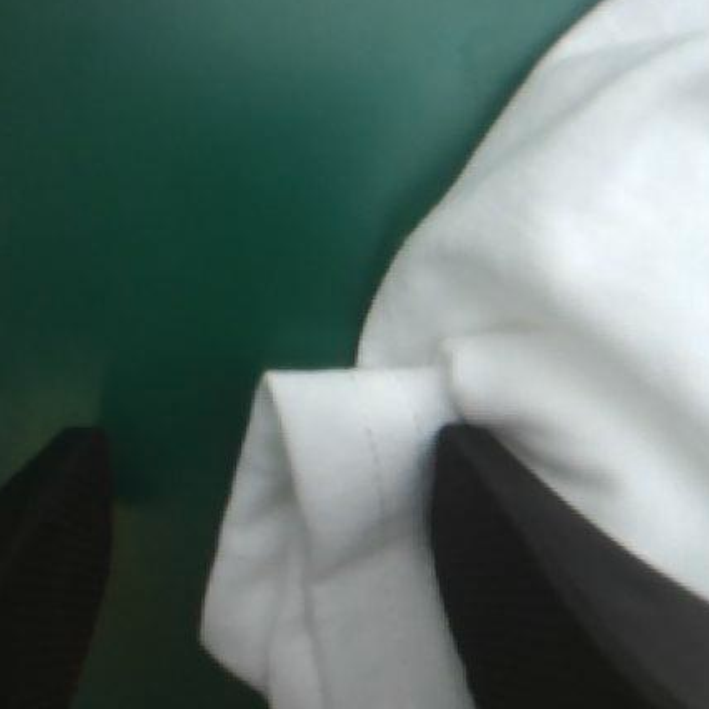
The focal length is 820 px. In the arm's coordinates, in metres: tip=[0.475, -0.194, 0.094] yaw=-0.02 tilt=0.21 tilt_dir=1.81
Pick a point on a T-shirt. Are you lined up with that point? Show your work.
T-shirt: at (330, 478)
Going straight down, the gripper lands at: (282, 484)
Error right in the picture ≈ 0.007 m
Error up in the picture ≈ 0.003 m
Picture right, in the arm's axes = (cos(yaw), sin(yaw)) = (cos(-0.02), sin(-0.02)) = (1.000, -0.020)
Picture up, in the arm's axes = (-sin(yaw), cos(yaw)) = (0.020, 1.000)
Move = error right × picture right + error up × picture up = 0.007 × (1.000, -0.020) + 0.003 × (0.020, 1.000) = (0.007, 0.003) m
Goal = tip + move = (0.475, -0.194) + (0.007, 0.003) = (0.482, -0.191) m
Length of the move = √(0.007² + 0.003²) = 0.008 m
Lined up (within 0.02 m)? 0.008 < 0.02, so yes
